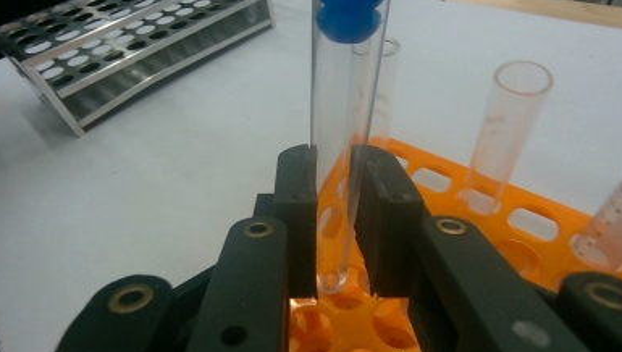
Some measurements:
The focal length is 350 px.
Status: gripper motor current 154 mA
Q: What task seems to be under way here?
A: Handling test tubes at a rack
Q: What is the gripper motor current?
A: The gripper motor current is 154 mA.
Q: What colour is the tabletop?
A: White
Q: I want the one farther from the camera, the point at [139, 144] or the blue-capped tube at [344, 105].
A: The point at [139, 144].
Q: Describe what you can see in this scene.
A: A black gripper holds a clear tube with a blue top over an orange rack on a white surface. Other clear tubes stand in or near the rack. A metal rack with rows of round holes sits at the upper left.
